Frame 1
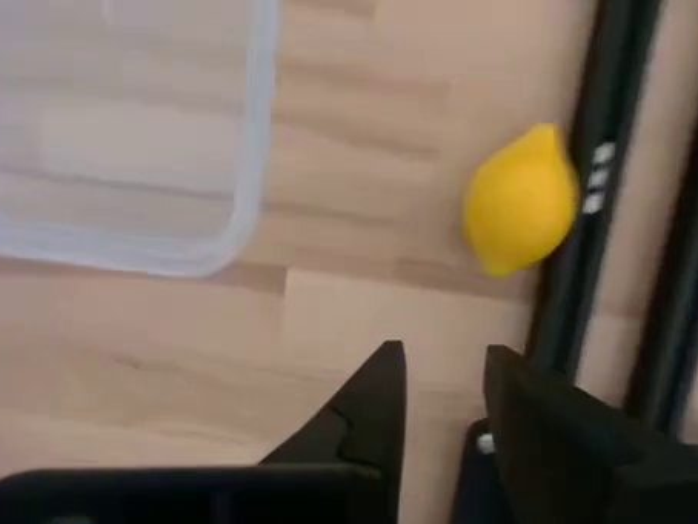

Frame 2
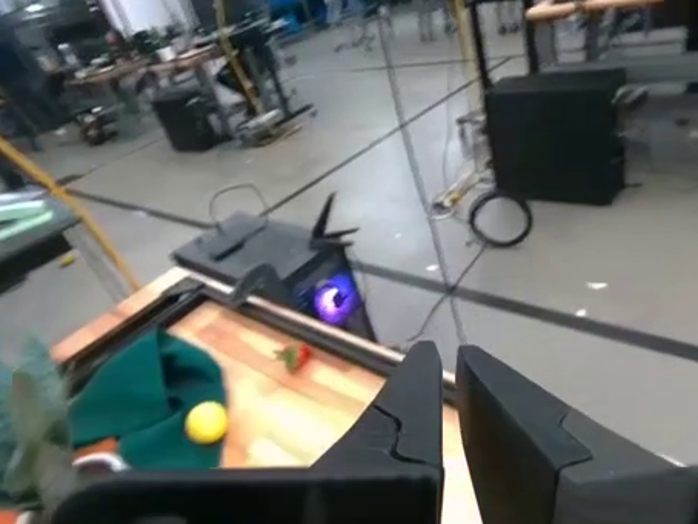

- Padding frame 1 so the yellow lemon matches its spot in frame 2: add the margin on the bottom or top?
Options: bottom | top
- top
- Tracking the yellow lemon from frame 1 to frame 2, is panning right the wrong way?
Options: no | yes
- yes
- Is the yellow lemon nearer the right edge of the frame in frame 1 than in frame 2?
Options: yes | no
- yes
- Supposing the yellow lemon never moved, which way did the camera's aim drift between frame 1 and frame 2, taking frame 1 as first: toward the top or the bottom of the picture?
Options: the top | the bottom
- the top
